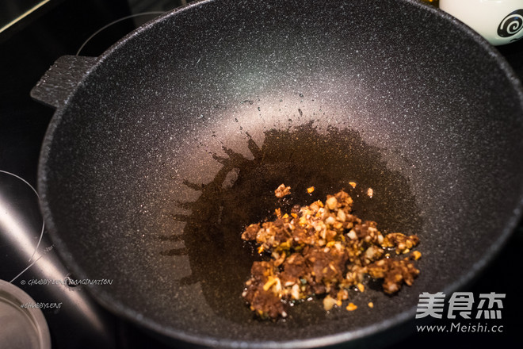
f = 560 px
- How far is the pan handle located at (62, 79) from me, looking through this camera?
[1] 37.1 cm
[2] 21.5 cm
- [1] 37.1 cm
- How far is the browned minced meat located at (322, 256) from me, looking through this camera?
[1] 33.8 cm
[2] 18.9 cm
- [1] 33.8 cm
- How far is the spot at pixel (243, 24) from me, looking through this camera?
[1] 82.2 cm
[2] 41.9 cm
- [2] 41.9 cm
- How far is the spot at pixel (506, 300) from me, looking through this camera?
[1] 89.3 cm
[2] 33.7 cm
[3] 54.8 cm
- [2] 33.7 cm
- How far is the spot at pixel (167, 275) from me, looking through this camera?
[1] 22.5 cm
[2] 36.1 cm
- [2] 36.1 cm
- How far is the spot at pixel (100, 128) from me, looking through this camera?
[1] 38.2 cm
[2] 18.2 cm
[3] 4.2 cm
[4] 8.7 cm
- [1] 38.2 cm
